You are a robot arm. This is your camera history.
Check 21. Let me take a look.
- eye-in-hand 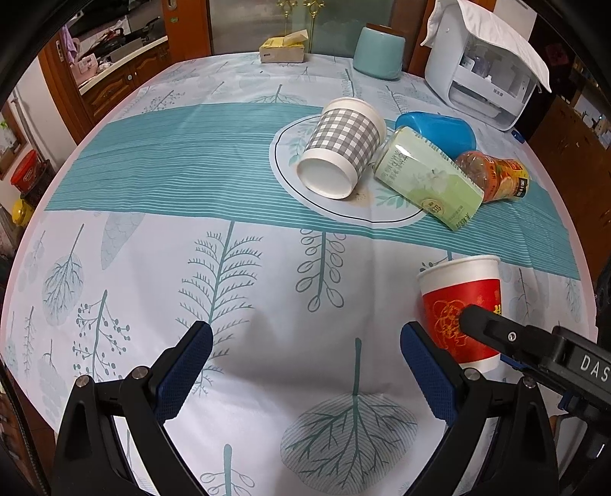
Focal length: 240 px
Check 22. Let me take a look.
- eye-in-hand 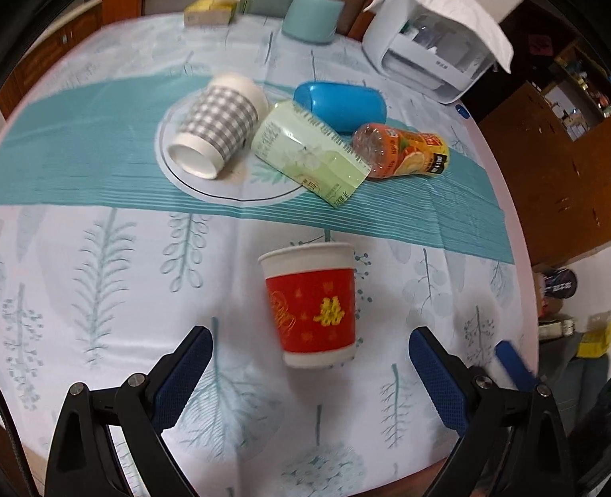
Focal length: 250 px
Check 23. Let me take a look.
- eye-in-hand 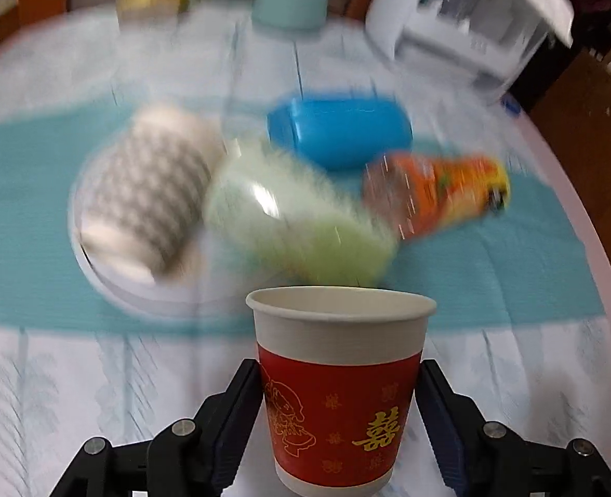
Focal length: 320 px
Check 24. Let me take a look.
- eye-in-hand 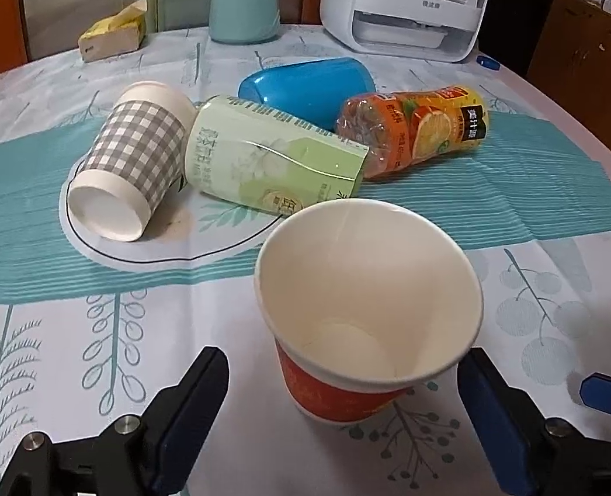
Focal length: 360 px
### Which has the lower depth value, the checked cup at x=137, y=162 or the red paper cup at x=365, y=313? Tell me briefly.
the red paper cup

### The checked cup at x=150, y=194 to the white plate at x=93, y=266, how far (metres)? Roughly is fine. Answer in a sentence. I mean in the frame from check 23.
They're about 0.07 meters apart.

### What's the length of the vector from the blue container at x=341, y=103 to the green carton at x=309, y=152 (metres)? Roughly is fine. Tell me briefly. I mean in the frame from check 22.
Just about 0.10 meters.

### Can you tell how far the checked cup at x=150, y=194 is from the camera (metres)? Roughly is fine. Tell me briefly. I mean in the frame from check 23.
Roughly 0.15 meters.

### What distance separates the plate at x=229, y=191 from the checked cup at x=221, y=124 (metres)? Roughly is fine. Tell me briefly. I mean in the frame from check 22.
~0.07 meters

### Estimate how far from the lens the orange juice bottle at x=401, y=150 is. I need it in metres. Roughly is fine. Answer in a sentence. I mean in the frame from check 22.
It's roughly 0.23 meters from the lens.

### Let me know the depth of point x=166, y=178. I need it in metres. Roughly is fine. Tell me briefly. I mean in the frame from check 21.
Roughly 0.22 meters from the viewpoint.

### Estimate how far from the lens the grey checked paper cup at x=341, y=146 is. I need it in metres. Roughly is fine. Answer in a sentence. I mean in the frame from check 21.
I'd say 0.17 meters.

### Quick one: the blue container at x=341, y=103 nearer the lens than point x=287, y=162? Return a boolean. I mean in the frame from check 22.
false

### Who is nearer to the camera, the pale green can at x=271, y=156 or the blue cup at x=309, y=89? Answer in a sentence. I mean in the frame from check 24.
The pale green can is the nearer one.

